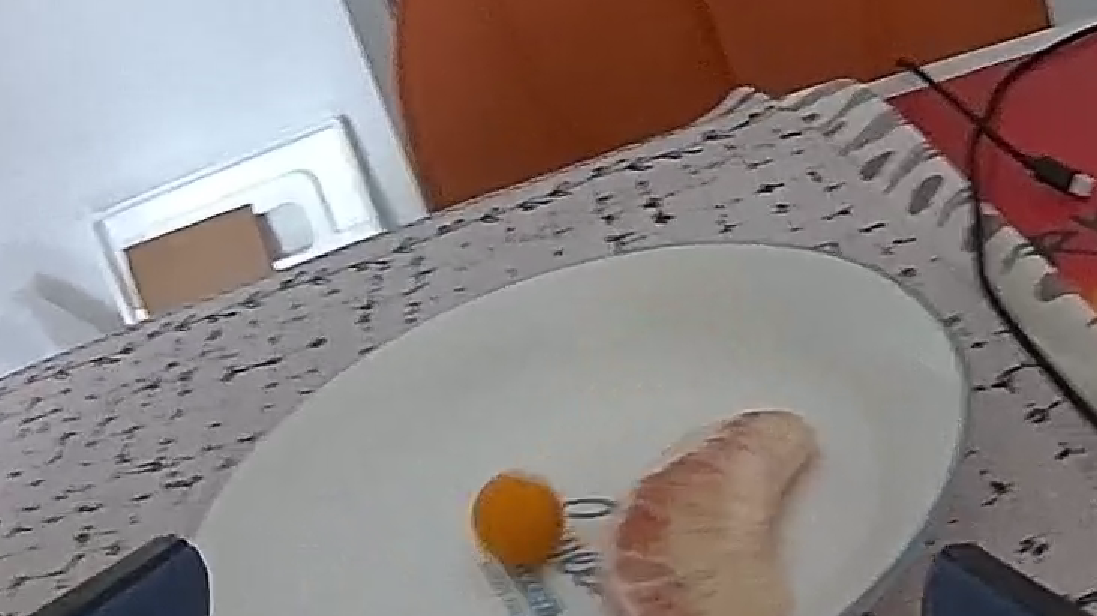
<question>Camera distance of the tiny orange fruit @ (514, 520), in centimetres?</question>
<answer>28.5</answer>
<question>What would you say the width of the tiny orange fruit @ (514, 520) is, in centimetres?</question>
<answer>2.5</answer>
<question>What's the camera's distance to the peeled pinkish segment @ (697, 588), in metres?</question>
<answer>0.243</answer>
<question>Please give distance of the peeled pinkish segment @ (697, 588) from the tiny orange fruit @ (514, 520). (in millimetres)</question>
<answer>60</answer>
